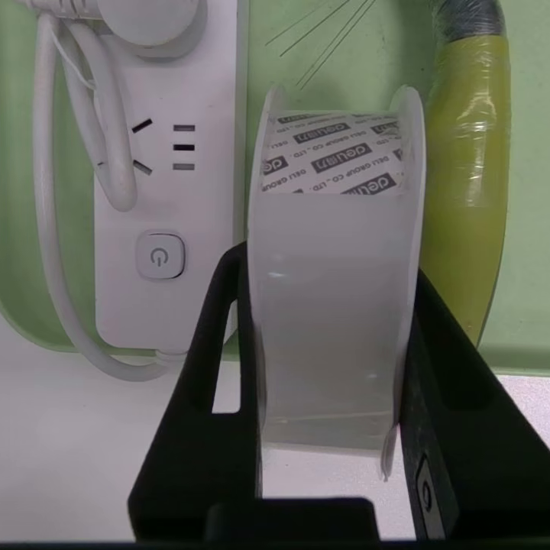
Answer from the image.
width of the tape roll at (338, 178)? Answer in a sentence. I'd put it at 0.042 meters.
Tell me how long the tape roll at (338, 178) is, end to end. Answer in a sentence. It's 0.101 meters long.
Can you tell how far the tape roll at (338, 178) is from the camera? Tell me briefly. Maybe 0.130 meters.
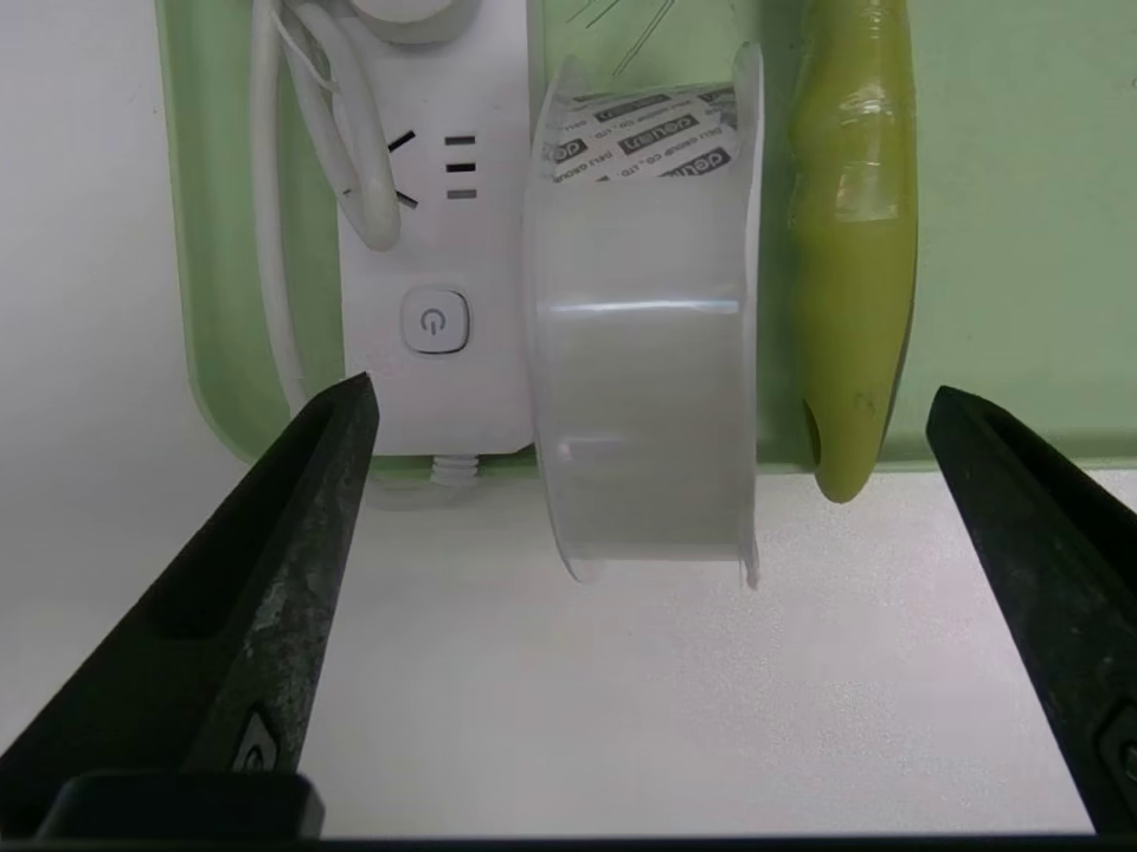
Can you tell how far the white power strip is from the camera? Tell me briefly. Maybe 0.183 meters.
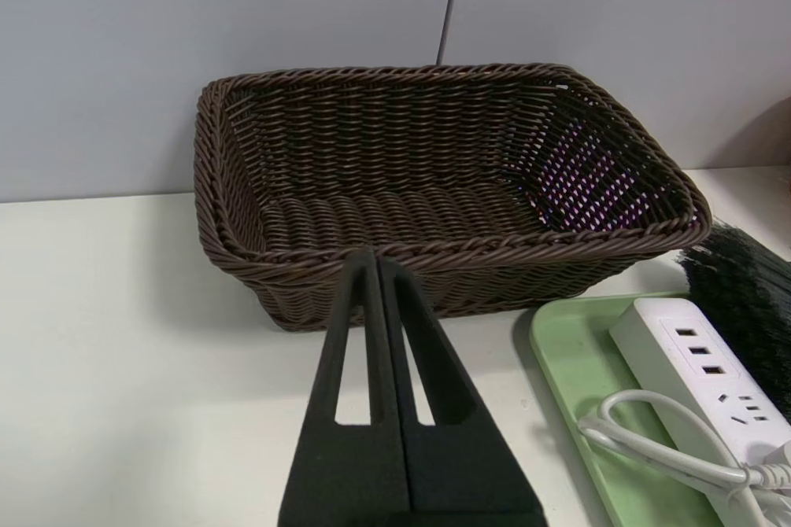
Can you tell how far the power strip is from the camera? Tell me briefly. Maybe 0.295 meters.
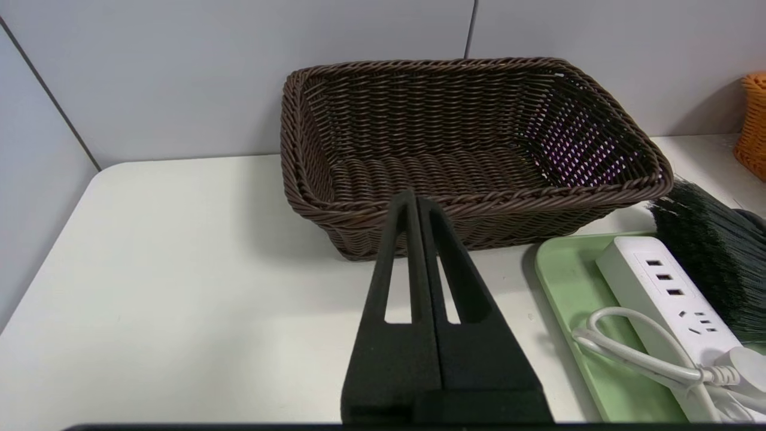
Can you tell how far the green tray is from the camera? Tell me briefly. Maybe 0.269 meters.
